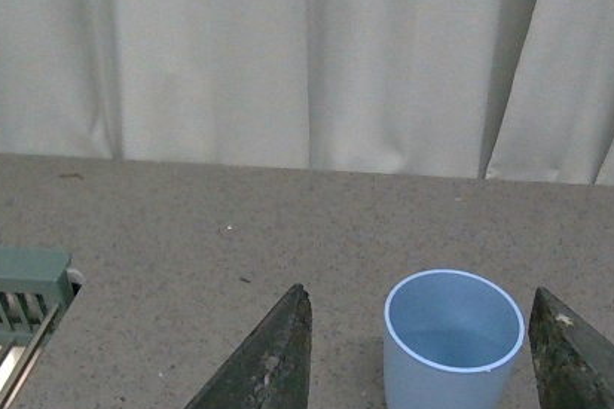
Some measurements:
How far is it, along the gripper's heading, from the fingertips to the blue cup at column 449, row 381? 14.1 cm
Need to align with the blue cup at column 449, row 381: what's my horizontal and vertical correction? Right: 3.7 cm and down: 17.1 cm
